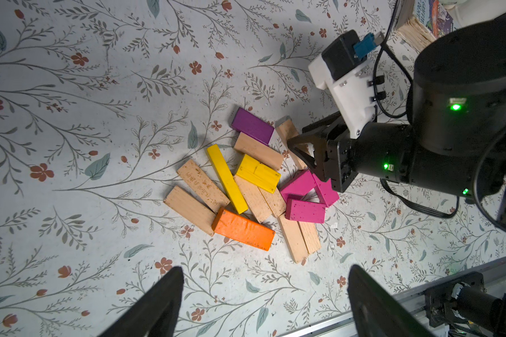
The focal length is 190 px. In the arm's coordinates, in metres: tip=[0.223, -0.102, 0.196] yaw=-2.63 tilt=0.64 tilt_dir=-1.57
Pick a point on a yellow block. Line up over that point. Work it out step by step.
Yellow block: at (254, 171)
Where the gripper would land: (222, 220)
Offset right in the image ≈ 0.040 m
Offset up in the image ≈ 0.059 m
Image right, in the arm's axes = (cos(yaw), sin(yaw)) = (cos(-2.63), sin(-2.63)) = (-0.872, -0.490)
Image up, in the arm's axes = (-sin(yaw), cos(yaw)) = (0.490, -0.872)
Move = offset right * image right + offset up * image up = 0.040 * (-0.872, -0.490) + 0.059 * (0.490, -0.872) = (-0.006, -0.071) m
New position = tip + move = (0.223, -0.102) + (-0.006, -0.071) = (0.217, -0.173) m
Length of the move = sqrt((-0.006)^2 + (-0.071)^2) = 0.071 m
Lined up before moving (within 0.02 m)? 0.071 >= 0.02, so no
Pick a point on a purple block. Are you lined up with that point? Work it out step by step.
Purple block: at (246, 123)
Where the gripper would land: (222, 220)
Offset right in the image ≈ 0.033 m
Offset up in the image ≈ 0.124 m
Image right, in the arm's axes = (cos(yaw), sin(yaw)) = (cos(-2.63), sin(-2.63)) = (-0.872, -0.490)
Image up, in the arm's axes = (-sin(yaw), cos(yaw)) = (0.490, -0.872)
Move = offset right * image right + offset up * image up = 0.033 * (-0.872, -0.490) + 0.124 * (0.490, -0.872) = (0.032, -0.124) m
New position = tip + move = (0.223, -0.102) + (0.032, -0.124) = (0.255, -0.226) m
Length of the move = sqrt(0.032^2 + (-0.124)^2) = 0.128 m
Lined up (within 0.02 m)? 0.128 >= 0.02, so no
